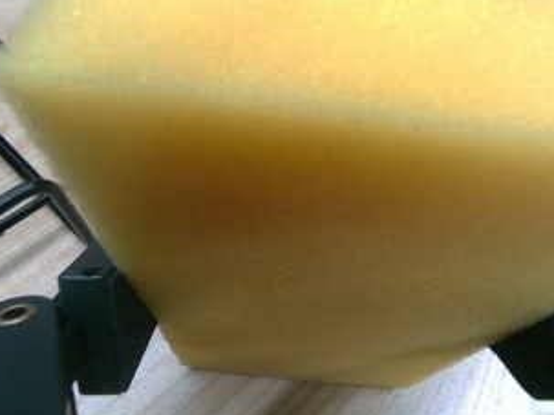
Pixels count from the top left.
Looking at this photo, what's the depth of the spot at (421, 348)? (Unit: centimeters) 7.3 cm
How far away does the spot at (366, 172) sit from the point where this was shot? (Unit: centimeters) 3.4 cm
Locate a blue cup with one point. not visible
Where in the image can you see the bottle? bottle not visible
